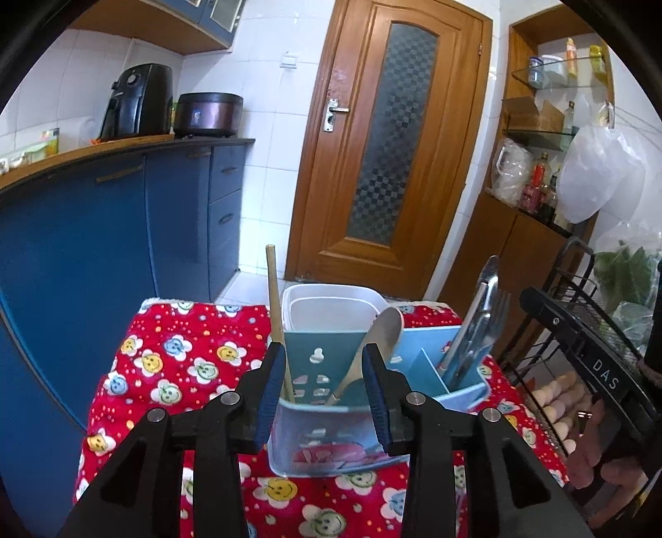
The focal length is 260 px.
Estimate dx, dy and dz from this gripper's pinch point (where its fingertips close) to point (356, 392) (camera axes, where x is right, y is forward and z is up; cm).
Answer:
(2.1, 4.0, -4.3)

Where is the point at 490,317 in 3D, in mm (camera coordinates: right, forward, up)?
(146, 192, -30)

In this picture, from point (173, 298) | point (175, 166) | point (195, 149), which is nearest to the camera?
point (175, 166)

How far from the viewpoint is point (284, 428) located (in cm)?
13.5

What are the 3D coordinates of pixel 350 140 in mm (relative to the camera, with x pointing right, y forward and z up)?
(120, 1119, 703)

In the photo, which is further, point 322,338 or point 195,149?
point 195,149

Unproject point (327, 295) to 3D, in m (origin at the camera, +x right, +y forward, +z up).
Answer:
(0.002, 0.325, -0.015)

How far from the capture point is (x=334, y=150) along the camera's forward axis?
45.09 inches

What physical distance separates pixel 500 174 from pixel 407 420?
126.1cm

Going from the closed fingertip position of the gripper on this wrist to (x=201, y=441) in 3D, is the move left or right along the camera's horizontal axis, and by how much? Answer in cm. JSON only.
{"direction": "left", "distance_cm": 3.4}

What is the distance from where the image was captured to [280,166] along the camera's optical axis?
47.25 inches

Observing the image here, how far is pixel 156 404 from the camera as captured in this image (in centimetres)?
21.1

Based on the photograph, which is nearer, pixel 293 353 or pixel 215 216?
pixel 293 353

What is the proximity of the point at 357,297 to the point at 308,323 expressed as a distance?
0.071 metres

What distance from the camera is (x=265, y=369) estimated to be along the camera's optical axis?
9.4 centimetres

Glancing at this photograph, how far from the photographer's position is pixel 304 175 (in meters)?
1.215

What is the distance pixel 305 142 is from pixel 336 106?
0.243m

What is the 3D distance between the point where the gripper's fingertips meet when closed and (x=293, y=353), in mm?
52

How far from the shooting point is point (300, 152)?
3.810 feet

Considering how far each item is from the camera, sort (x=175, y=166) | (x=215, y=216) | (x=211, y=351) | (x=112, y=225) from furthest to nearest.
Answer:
(x=215, y=216)
(x=175, y=166)
(x=112, y=225)
(x=211, y=351)

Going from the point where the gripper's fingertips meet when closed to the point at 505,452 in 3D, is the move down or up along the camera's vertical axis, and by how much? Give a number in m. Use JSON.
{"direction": "down", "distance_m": 0.016}

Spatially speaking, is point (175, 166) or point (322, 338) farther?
point (175, 166)

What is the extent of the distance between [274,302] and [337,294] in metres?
0.187

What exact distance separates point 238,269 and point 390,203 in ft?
3.177

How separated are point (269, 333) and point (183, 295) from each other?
68.6cm

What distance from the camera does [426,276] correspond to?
1458 millimetres

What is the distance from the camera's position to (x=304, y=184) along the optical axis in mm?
1237
